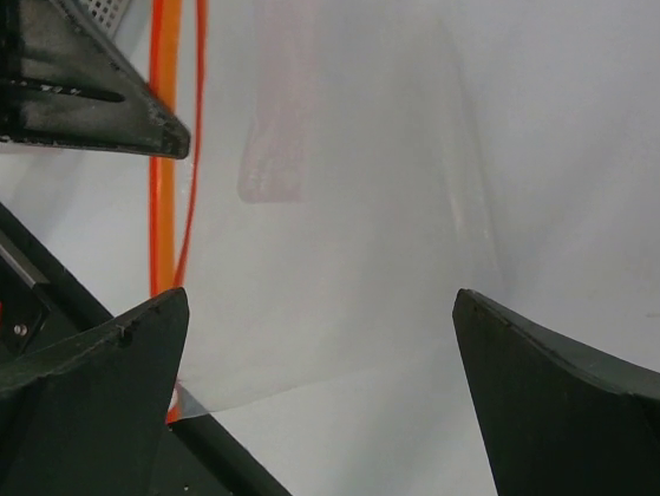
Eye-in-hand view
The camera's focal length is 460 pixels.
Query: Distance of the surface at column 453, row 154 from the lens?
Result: 0.387 meters
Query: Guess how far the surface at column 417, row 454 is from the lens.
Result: 0.374 meters
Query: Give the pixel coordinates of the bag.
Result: column 412, row 135
